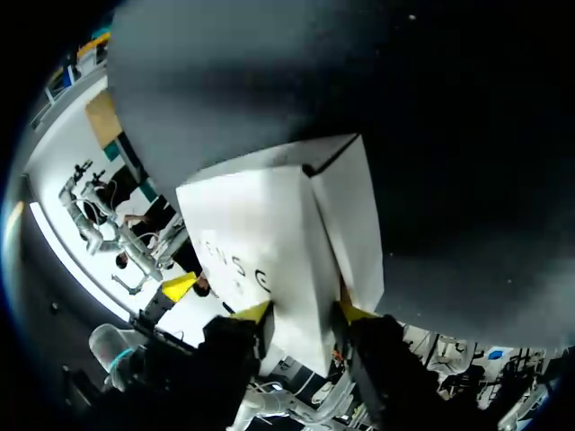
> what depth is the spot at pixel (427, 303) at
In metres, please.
It's 0.133 metres away.
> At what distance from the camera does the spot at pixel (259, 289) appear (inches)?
Around 4.7 inches.
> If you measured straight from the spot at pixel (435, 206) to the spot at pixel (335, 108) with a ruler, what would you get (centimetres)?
About 6.6 centimetres.
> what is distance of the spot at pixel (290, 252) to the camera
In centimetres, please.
That's 8.4 centimetres.
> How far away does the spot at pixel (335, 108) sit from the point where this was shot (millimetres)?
About 69 millimetres.
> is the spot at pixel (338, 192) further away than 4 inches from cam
Nope
